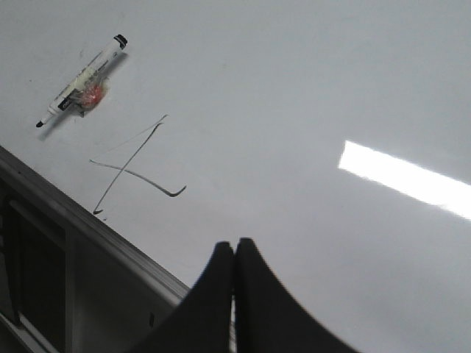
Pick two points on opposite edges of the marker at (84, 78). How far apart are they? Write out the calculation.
True size ≈ 14.2 cm
Edges: (38, 127), (124, 37)
Size in pixels = √((124 − 38)² + (127 − 37)²) = 124 px
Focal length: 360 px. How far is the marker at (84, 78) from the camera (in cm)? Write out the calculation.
Distance = focal length × true size / size in pixels = 360 × 14.2 / 124 = 41.2 cm
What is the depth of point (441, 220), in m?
0.28
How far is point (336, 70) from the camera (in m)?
0.36
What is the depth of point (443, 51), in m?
0.34
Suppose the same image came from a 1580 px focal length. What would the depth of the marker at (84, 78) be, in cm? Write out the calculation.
Distance = focal length × true size / size in pixels = 1580 × 14.2 / 124 = 180.9 cm
